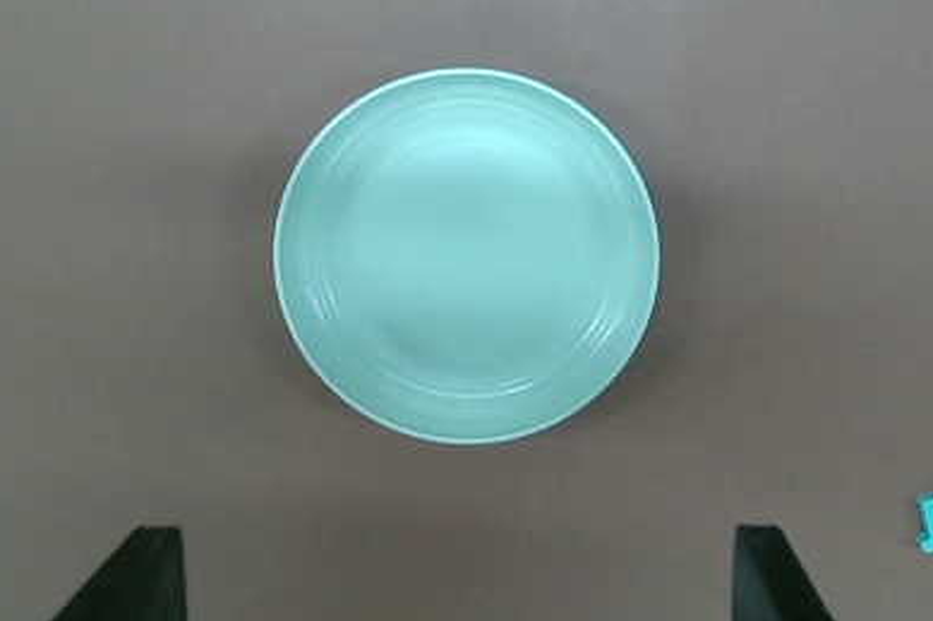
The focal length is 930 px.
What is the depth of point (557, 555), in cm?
53.1
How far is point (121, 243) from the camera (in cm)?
50.2
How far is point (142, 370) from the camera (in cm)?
51.4
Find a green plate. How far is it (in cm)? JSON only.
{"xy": [468, 231], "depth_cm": 49.7}
